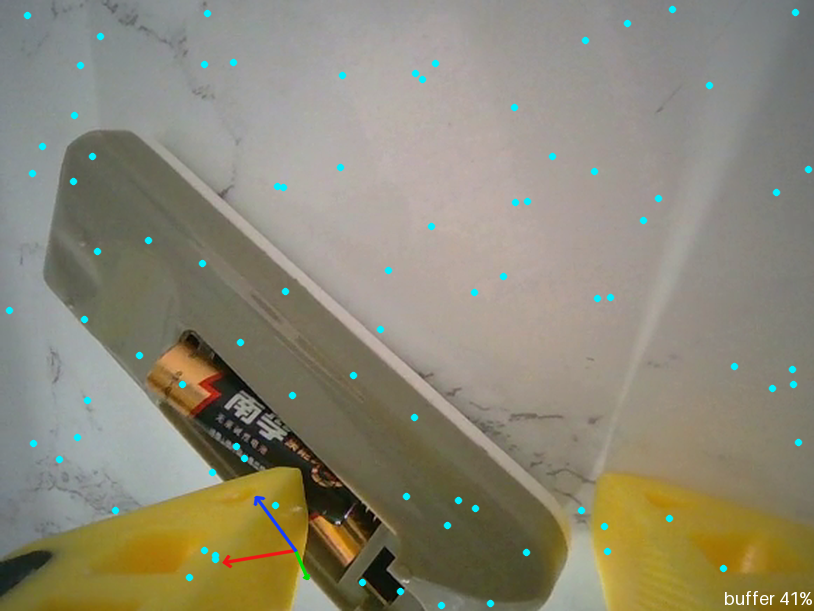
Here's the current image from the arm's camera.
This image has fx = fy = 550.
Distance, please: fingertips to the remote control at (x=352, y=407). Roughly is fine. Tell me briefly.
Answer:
Estimated at 2 cm.
